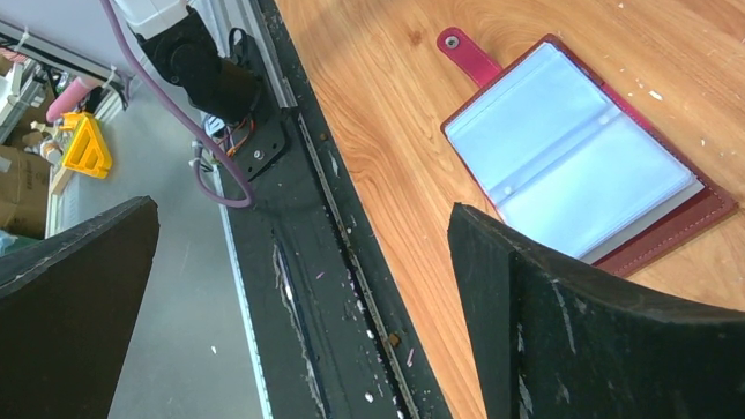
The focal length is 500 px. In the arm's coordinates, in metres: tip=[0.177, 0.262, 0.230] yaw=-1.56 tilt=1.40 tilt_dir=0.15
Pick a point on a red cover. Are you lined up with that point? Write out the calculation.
Red cover: pixel (708, 208)
Spot straight below the gripper: (549, 305)
Error right in the picture ≈ 0.090 m
Error up in the picture ≈ 0.037 m
Picture right, in the arm's axes = (cos(yaw), sin(yaw)) = (cos(-1.56), sin(-1.56)) = (0.011, -1.000)
Picture up, in the arm's axes = (-sin(yaw), cos(yaw)) = (1.000, 0.011)
Move = error right * picture right + error up * picture up = 0.090 * (0.011, -1.000) + 0.037 * (1.000, 0.011) = (0.038, -0.090) m
New position = tip + move = (0.177, 0.262) + (0.038, -0.090) = (0.215, 0.172) m
Distance to move = sqrt(0.038^2 + (-0.090)^2) = 0.098 m
Lined up (within 0.02 m)? 0.098 >= 0.02, so no
